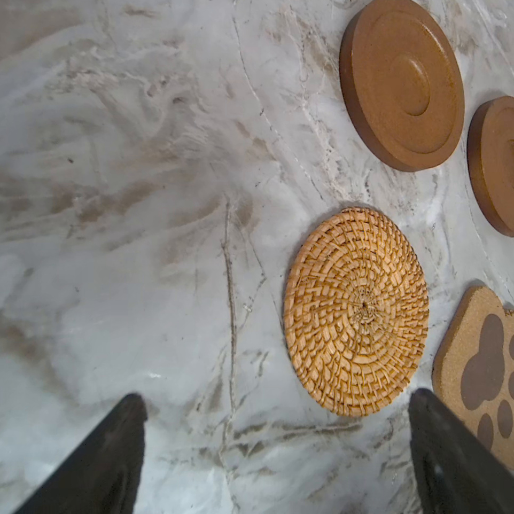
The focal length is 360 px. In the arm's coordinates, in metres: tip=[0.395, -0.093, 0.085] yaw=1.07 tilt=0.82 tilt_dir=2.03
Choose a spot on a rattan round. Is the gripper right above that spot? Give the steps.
Rattan round: pixel (355, 312)
Where the gripper would land: (188, 356)
Gap right in the image ≈ 0.092 m
Gap up in the image ≈ 0.014 m
Image right, in the arm's axes = (cos(yaw), sin(yaw)) = (cos(1.07), sin(1.07)) = (0.480, 0.877)
Image up, in the arm's axes = (-sin(yaw), cos(yaw)) = (-0.877, 0.480)
Move = gap right * image right + gap up * image up = 0.092 * (0.480, 0.877) + 0.014 * (-0.877, 0.480) = (0.032, 0.087) m
Goal = tip + move = (0.395, -0.093) + (0.032, 0.087) = (0.427, -0.006) m
Distance to move = sqrt(0.032^2 + 0.087^2) = 0.093 m
Lined up (within 0.02 m)? 0.093 >= 0.02, so no
